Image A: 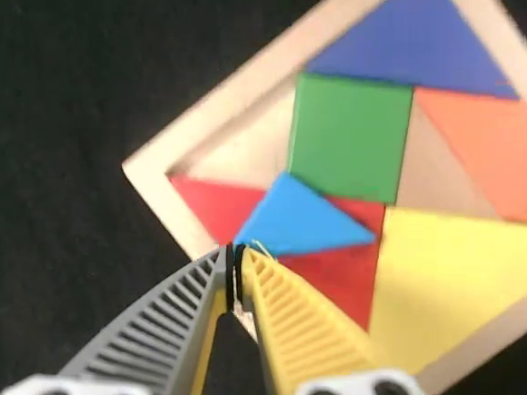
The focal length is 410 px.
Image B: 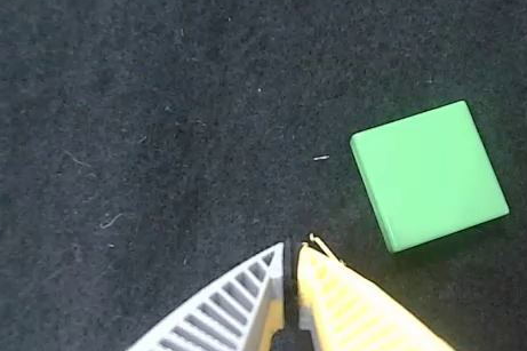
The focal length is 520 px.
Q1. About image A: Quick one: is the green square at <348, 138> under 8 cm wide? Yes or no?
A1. Yes

